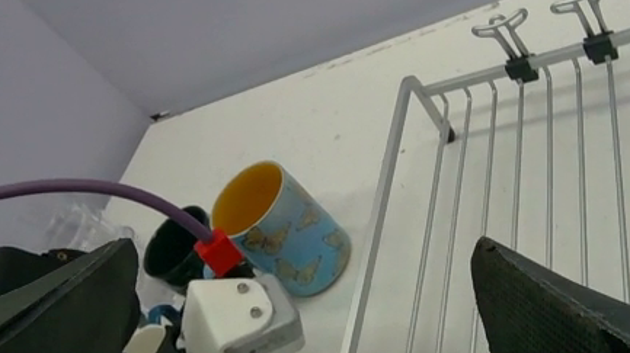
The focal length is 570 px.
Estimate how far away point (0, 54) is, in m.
0.90
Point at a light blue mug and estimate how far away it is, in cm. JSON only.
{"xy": [282, 230], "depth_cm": 49.3}
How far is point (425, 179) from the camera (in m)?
0.56
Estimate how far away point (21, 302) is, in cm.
9.9
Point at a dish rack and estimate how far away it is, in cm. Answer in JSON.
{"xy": [595, 154], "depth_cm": 46.3}
